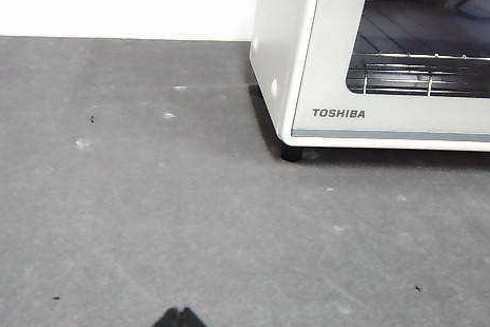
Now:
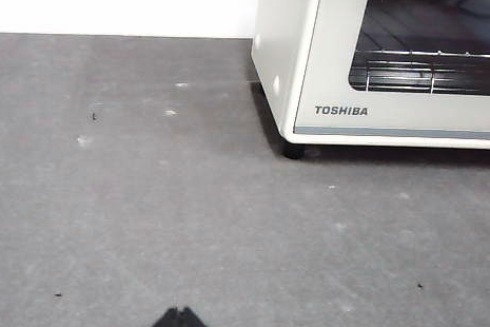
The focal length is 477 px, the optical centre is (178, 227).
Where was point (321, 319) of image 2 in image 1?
[319, 321]
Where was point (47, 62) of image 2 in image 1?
[46, 65]
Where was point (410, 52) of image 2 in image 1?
[407, 54]
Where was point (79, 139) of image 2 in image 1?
[78, 142]
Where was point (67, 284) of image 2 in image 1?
[66, 287]
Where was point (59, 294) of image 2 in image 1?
[57, 297]
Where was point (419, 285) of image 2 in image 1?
[417, 287]
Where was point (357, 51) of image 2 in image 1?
[355, 53]
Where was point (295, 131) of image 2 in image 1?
[293, 134]
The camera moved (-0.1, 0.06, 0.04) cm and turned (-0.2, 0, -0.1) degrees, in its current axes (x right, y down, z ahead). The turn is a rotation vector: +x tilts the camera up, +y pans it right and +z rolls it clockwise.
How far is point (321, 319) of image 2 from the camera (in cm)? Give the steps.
Match in image 1: (319, 321)
Lens distortion: small
With the camera's turn undone = (319, 321) rotated by (0.2, 0, 0.1) degrees = (319, 320)
Shift in x = 319 - 321 = -2 px, too small to triangulate
Depth: about 26.7 cm
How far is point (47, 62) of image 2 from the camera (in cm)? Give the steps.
Match in image 1: (46, 65)
Lens distortion: small
With the camera's turn undone = (46, 65) rotated by (0.2, 0, 0.1) degrees = (46, 63)
Shift in x = 46 - 47 = -1 px, too small to triangulate
Depth: about 57.8 cm
